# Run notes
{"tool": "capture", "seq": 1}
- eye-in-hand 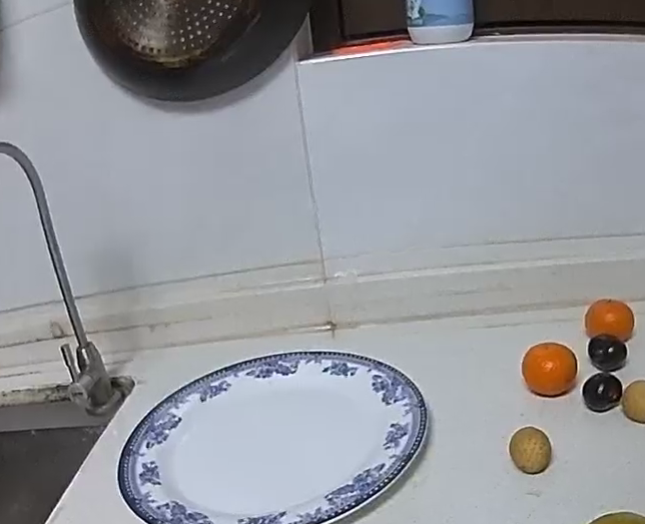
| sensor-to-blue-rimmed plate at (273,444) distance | 41 centimetres. |
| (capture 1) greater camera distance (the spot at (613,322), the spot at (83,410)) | The spot at (83,410). |
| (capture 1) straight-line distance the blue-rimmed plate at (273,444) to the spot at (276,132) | 28 centimetres. |
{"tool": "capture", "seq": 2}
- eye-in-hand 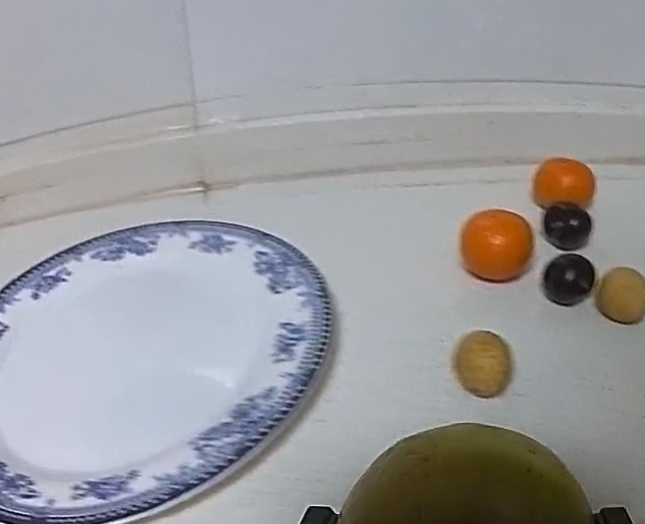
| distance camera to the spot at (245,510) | 22 centimetres. |
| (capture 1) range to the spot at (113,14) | 49 centimetres. |
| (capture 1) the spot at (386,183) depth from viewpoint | 55 centimetres. |
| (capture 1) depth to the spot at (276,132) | 55 centimetres. |
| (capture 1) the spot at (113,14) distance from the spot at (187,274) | 26 centimetres. |
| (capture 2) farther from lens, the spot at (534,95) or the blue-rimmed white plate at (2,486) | The spot at (534,95). |
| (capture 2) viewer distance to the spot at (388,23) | 41 centimetres. |
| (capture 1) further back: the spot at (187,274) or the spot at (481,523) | The spot at (187,274). |
